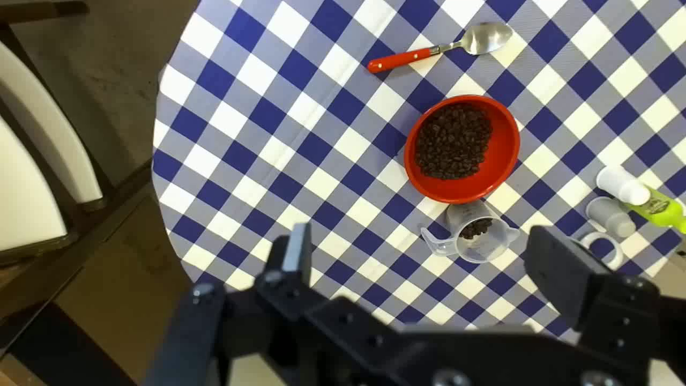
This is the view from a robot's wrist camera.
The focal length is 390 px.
1. the red bowl @ [502, 145], width
Measure in centimetres.
around 16.5 cm
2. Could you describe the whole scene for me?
Seen from above, a rounded table is covered with a blue and white checked cloth, and dark gripper parts reach in from the bottom of the view. On the cloth are a red-handled spoon, a red bowl filled with small dark brown pieces, and a clear cup with a few similar pieces inside, while some white, grey and green items sit at the right. To the left of the table, pale curved shapes and a brownish floor can be seen.
3. How far into the scene is the red bowl @ [502, 145], counting from the camera in centimetres?
around 59.6 cm
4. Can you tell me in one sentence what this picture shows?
A robot gripper is above a table with a checked cloth, on which there are a red bowl of small dark brown pieces, a clear plastic cup, a spoon and a few other items.
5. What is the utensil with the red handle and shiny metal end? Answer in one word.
Spoon
6. Distance of the object @ [321, 140] from the lens in centimetres?
around 60.4 cm
